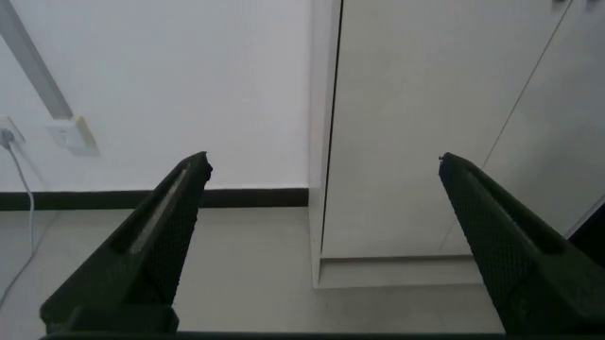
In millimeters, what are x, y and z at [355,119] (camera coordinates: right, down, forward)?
(71, -69, 393)

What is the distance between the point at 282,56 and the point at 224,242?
0.442 metres

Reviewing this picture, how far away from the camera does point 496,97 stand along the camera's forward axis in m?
0.393

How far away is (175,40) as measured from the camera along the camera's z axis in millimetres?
553

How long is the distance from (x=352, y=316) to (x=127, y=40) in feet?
2.247

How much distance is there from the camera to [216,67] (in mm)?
586

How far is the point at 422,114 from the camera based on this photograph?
40.0 cm

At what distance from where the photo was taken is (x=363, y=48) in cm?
33.6

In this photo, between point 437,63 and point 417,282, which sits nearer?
point 437,63

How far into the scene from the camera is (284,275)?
687mm

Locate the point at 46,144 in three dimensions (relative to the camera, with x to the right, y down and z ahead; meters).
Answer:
(-0.553, -0.062, 0.665)

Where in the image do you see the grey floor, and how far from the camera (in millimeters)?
(245, 274), 685 millimeters

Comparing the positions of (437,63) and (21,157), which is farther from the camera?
(21,157)

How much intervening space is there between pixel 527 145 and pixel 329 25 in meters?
0.347

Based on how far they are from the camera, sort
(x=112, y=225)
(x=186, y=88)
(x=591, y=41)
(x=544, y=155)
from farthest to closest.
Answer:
(x=112, y=225) → (x=186, y=88) → (x=544, y=155) → (x=591, y=41)

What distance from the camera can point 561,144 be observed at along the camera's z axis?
450 mm

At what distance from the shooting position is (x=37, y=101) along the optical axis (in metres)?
0.604

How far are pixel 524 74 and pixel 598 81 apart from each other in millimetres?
108
